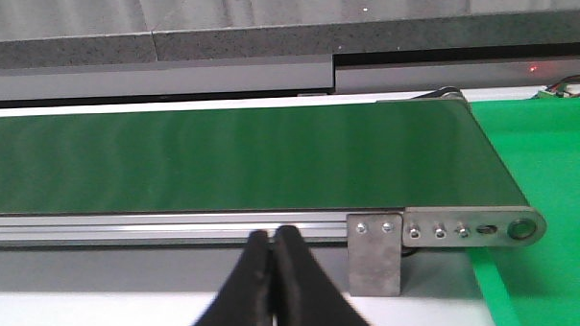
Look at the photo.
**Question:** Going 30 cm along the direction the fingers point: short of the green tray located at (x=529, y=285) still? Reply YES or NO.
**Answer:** NO

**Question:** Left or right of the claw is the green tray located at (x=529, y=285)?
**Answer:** right

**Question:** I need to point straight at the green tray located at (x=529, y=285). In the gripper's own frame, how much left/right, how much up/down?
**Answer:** 16.9 cm to the right / 13.5 cm down

